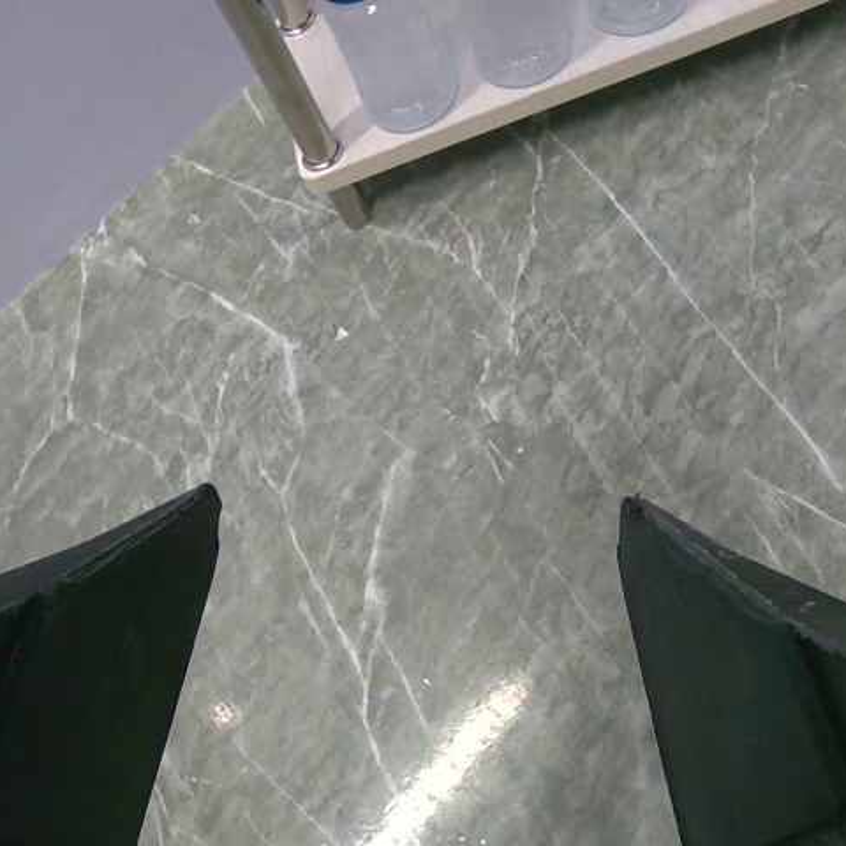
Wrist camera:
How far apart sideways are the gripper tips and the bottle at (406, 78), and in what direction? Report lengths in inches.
left: 0.9
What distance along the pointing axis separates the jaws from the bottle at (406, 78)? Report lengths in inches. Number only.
14.4
